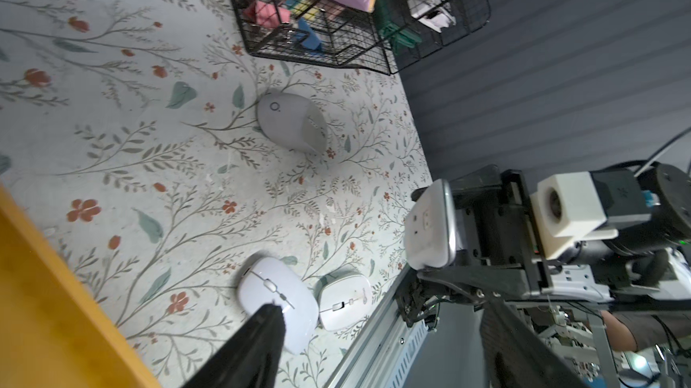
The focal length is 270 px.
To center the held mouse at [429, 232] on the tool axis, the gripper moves 3.7 centimetres right and 4.4 centimetres down.
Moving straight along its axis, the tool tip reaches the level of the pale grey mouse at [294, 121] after 26.1 centimetres.
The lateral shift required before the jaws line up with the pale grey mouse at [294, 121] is 10.7 centimetres left.
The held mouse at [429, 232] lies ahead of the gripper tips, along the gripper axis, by 9.4 centimetres.
